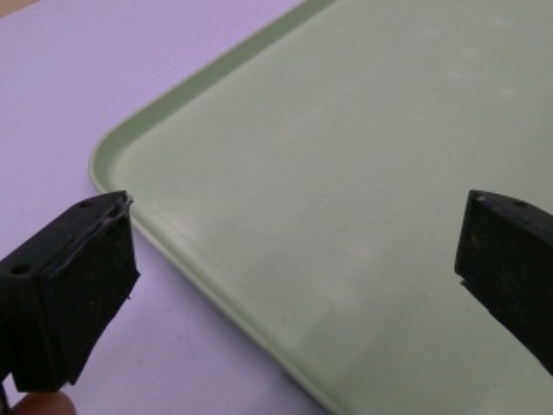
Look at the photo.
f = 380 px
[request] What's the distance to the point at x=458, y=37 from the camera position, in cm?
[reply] 26.1
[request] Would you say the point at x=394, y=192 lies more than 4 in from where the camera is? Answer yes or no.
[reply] Yes.
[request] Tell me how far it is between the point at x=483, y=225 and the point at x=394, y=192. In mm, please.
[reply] 98
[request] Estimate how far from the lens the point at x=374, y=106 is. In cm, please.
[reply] 22.5
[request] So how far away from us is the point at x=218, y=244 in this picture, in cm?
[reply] 17.7
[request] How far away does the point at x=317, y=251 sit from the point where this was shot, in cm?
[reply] 17.1
